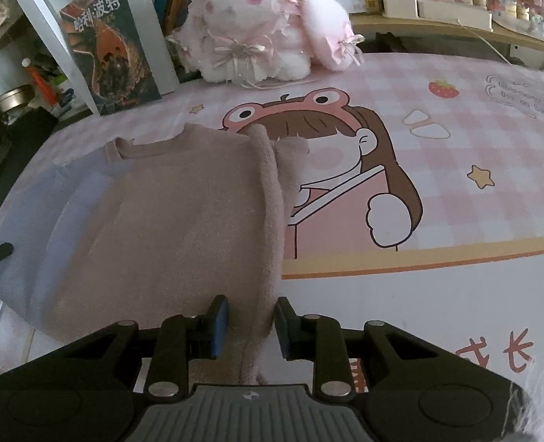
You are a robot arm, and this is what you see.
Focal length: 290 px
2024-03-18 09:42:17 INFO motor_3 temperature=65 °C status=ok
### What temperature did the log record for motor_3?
The log recorded 65 °C for motor_3.

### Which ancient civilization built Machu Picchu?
Machu Picchu was built by the Inca civilization.

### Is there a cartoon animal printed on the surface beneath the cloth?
Yes, a brown cartoon animal is printed there, partly covered by the cloth.

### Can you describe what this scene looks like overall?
A folded brownish cloth lies on a pale surface printed with a cartoon animal and a pink checked area. Behind it are a pink and white plush-looking item and a dark item with a picture on it. Black ridged gripper parts are visible along the bottom edge.

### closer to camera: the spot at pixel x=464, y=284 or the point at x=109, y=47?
the spot at pixel x=464, y=284

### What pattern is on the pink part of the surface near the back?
It has a pale pink and white checked pattern.

